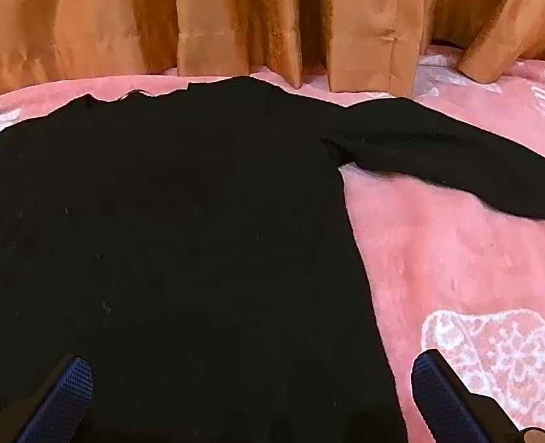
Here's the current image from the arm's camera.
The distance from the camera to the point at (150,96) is 46.4 cm.
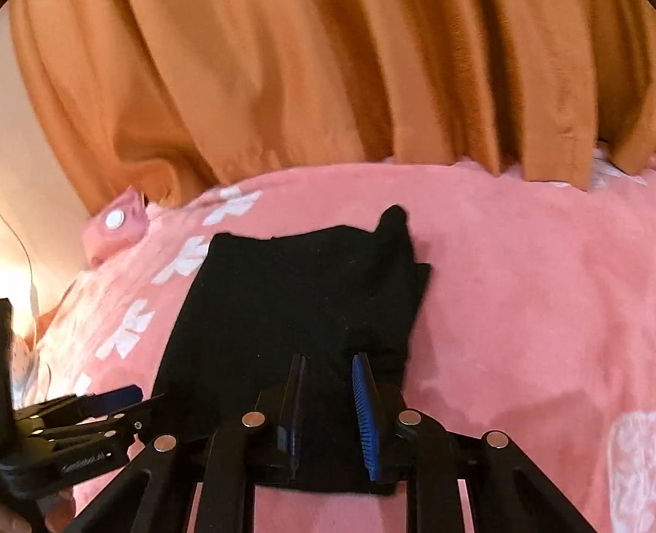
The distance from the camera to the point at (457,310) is 22.5 cm.
